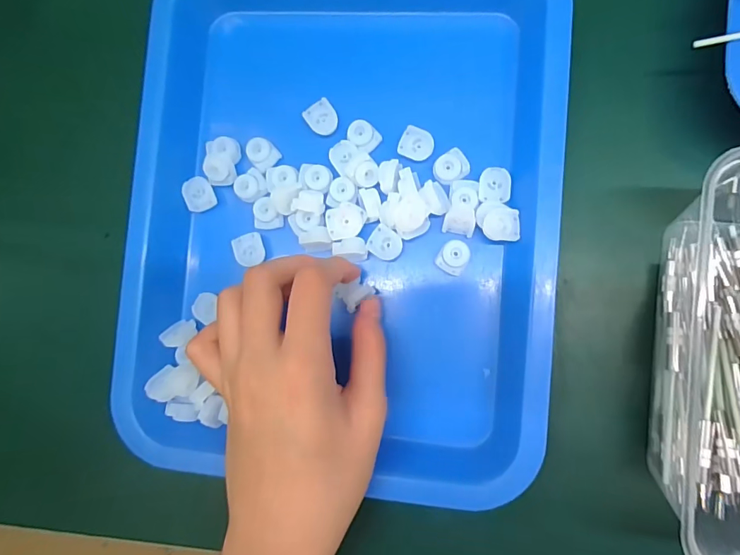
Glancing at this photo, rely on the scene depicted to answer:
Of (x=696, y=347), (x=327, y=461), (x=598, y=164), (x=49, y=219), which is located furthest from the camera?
(x=49, y=219)

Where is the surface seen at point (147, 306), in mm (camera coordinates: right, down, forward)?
(-122, 16, 240)

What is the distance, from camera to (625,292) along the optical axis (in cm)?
22.9

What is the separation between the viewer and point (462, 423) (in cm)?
23.0

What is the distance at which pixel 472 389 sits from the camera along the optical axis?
233 mm

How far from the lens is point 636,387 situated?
0.736ft

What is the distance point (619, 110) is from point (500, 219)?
9.2 centimetres

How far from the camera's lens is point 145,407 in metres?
0.235

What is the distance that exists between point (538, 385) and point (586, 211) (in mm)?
100

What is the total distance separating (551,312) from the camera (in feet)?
0.677

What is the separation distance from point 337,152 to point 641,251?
0.566 ft

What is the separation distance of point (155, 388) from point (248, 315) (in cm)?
8.5

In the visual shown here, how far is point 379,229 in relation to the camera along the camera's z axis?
236mm

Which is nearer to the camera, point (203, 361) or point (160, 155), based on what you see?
point (203, 361)

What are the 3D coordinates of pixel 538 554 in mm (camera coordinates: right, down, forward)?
(87, 144, 223)

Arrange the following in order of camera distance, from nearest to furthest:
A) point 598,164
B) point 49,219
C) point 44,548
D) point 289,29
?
point 598,164, point 289,29, point 49,219, point 44,548

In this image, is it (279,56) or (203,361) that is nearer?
(203,361)

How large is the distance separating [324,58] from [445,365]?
7.99 inches

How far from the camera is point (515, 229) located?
0.727 feet

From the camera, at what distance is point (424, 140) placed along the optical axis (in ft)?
0.786

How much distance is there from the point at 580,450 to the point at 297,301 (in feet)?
0.552

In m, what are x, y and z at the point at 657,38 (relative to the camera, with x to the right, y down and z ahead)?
(0.155, -0.129, 0.231)
